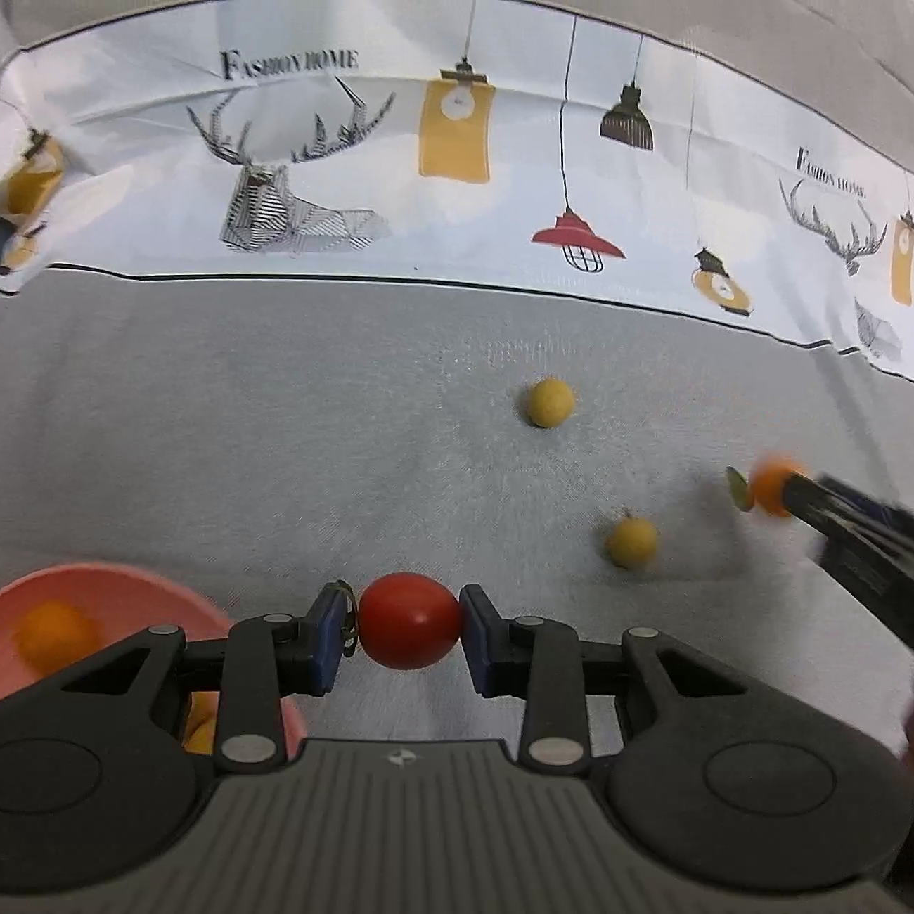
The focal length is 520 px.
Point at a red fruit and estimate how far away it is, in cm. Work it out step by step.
Location: (411, 621)
Edges: (410, 573), (410, 669)
Apparent size = 669 − 573 = 96 px
Actual size ≈ 2.6 cm
Distance = focal length × actual size ÷ apparent size = 520 × 2.6 ÷ 96 = 14.1 cm
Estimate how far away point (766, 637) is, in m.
0.240
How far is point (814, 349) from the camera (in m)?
0.358
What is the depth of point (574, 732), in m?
0.063
